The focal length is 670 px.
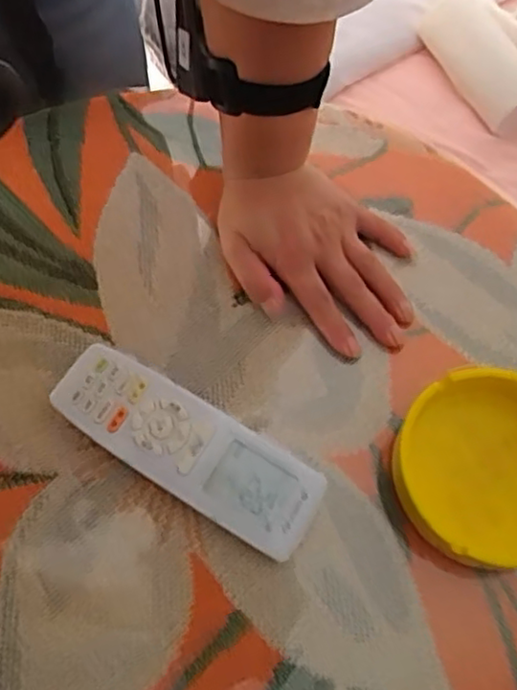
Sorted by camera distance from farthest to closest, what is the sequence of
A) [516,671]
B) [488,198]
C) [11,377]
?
[488,198] > [11,377] > [516,671]

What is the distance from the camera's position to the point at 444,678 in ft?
1.143

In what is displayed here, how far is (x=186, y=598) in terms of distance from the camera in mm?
364

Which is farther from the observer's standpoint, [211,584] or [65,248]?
[65,248]

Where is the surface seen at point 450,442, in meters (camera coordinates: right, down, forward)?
(0.109, 0.055, 0.381)

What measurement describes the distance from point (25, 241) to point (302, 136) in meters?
0.199

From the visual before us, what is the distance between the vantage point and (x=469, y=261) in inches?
17.86

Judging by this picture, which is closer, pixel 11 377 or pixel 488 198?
pixel 11 377

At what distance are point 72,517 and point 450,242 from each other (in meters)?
0.300

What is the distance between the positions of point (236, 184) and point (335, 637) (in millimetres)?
274

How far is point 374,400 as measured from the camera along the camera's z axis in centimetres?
41.0

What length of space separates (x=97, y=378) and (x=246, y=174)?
15.7 centimetres

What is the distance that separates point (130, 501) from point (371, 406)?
15.2 cm

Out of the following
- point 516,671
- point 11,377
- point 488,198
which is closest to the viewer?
point 516,671

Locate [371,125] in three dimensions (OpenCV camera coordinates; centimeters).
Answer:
(8.7, -16.8, 50.1)

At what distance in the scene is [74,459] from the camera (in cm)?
39.3

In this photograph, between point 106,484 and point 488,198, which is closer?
point 106,484

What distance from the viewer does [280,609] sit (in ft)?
1.184

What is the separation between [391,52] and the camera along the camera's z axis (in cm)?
57.2

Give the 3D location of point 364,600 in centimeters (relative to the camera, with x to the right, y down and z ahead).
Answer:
(5.6, 13.5, 36.3)

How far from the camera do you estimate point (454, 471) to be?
381 mm

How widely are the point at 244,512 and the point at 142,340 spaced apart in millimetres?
125

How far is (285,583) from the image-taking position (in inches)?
14.42
